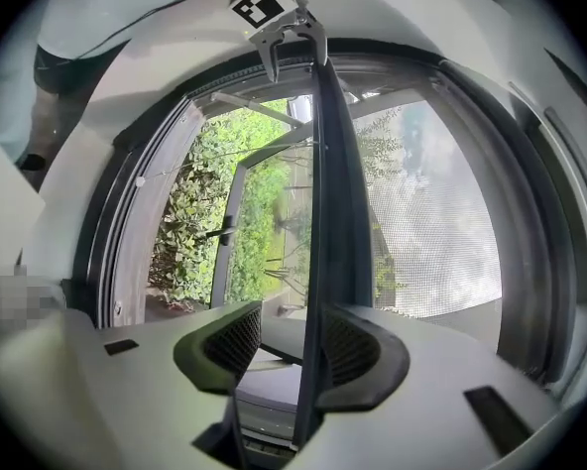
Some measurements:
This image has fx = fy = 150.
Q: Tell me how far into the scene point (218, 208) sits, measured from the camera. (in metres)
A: 0.661
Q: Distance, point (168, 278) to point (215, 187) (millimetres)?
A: 442
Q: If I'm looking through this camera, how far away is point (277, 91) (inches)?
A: 13.5
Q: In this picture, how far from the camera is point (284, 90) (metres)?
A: 0.339
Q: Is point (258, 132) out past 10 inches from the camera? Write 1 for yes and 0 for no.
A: 1
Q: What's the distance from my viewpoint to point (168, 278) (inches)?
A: 16.8
